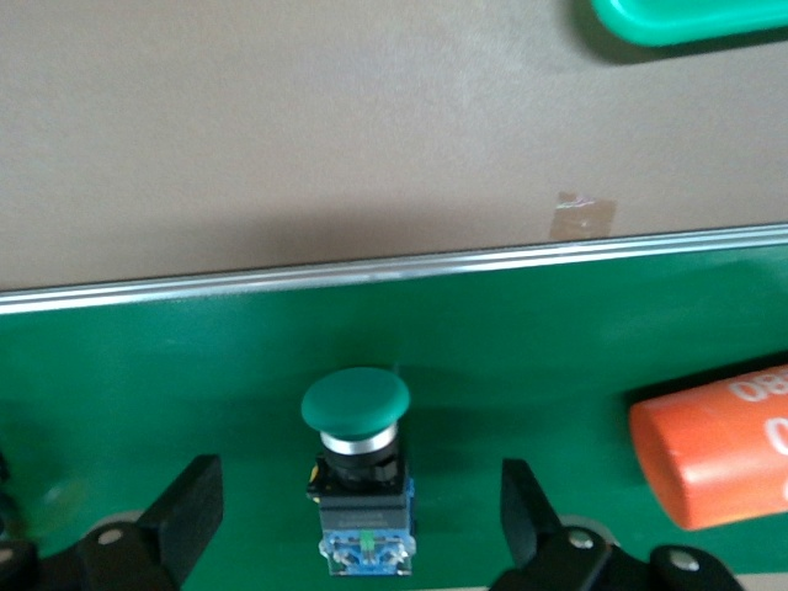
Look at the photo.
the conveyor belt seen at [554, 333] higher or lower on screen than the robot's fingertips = higher
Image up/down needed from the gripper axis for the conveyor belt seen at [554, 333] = up
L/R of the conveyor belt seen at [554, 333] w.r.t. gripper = right
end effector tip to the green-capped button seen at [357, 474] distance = 0.5 inches
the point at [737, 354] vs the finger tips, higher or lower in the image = higher
